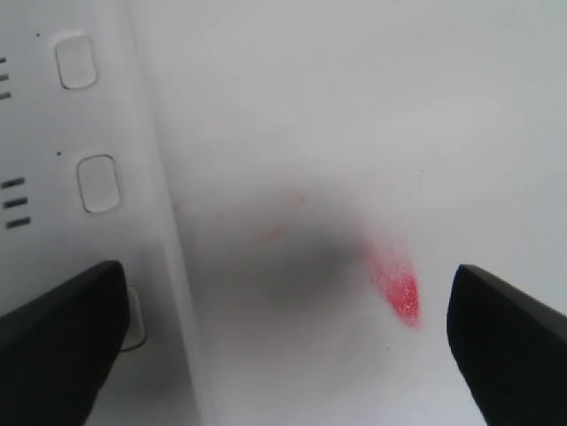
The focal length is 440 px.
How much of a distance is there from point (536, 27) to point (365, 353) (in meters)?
0.149

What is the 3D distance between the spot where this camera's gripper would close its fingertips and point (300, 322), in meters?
0.042

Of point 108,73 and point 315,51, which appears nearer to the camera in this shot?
point 108,73

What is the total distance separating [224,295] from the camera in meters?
0.160

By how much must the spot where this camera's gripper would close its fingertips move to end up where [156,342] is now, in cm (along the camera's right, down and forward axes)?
(-3.9, 1.0, 1.0)

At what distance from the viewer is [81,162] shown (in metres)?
0.138

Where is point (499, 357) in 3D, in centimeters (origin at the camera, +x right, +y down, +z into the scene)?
(4.7, 3.6, 9.7)

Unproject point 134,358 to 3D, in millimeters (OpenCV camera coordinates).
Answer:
(-43, 48, 129)

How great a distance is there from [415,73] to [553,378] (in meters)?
0.129

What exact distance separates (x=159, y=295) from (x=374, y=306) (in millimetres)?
77

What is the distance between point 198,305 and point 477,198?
0.113 metres

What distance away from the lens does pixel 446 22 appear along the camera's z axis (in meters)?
0.182

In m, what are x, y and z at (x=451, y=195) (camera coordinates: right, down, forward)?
(0.065, 0.000, 0.169)

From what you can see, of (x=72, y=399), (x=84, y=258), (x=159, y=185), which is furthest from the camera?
(x=159, y=185)

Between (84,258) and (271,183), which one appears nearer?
(84,258)

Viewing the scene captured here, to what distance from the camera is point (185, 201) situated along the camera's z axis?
165mm

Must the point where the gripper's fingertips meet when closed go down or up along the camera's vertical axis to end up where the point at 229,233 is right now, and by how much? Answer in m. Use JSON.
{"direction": "up", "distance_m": 0.019}

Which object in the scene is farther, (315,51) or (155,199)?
(315,51)

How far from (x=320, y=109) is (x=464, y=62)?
62 mm

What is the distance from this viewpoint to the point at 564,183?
0.171m

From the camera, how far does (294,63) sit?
17.7 cm

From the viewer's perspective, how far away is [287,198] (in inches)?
6.58

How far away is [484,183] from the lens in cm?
17.0

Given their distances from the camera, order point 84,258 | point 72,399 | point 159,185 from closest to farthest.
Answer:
point 72,399, point 84,258, point 159,185

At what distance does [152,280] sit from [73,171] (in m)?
0.042

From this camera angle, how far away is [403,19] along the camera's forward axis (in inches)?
7.15

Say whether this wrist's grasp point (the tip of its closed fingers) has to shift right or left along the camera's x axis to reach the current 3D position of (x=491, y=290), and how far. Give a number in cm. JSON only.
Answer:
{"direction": "right", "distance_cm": 4.6}
